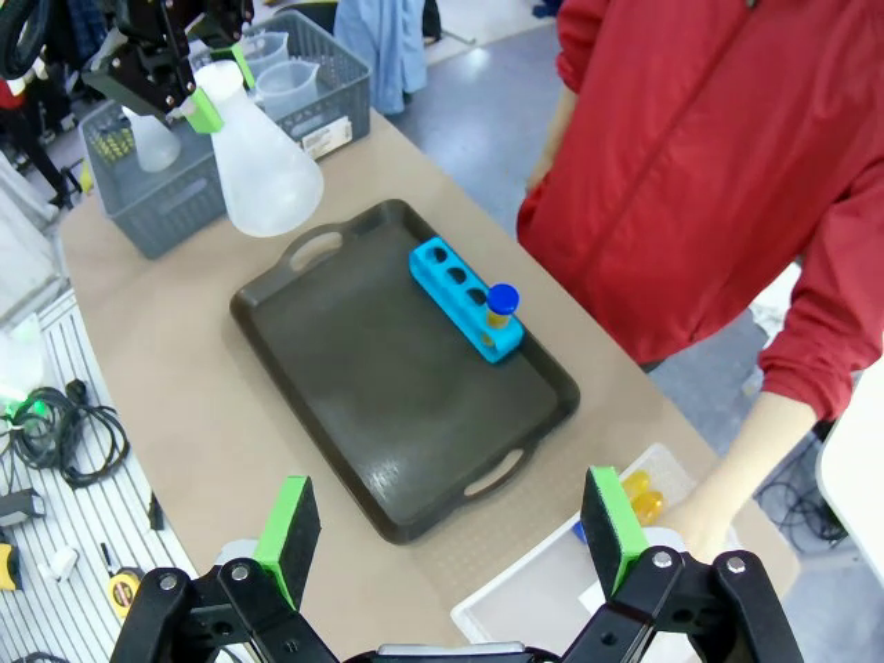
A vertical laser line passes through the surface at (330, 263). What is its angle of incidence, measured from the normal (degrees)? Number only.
0
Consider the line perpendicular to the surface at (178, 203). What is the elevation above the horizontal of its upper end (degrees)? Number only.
5
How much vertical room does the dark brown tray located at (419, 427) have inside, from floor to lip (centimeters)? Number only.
2
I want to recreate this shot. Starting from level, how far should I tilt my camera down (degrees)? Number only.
65
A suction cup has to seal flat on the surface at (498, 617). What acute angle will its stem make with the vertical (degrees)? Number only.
1
